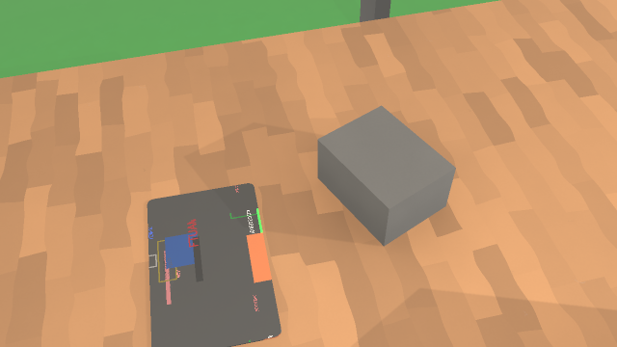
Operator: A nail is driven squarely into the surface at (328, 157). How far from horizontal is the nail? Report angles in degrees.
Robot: 1
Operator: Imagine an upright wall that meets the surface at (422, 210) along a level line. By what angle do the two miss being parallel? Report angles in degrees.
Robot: 0
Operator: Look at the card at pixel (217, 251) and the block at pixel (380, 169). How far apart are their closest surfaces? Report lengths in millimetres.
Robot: 33
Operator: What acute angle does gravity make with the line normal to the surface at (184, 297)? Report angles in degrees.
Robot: 0
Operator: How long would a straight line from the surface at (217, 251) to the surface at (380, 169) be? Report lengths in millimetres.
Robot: 85
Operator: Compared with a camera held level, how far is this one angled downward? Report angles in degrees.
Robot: 49
